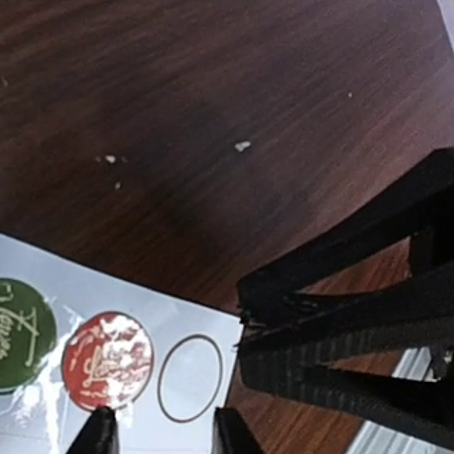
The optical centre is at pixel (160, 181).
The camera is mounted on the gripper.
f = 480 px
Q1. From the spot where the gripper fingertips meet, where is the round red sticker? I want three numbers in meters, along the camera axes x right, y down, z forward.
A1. (-0.017, 0.001, 0.045)

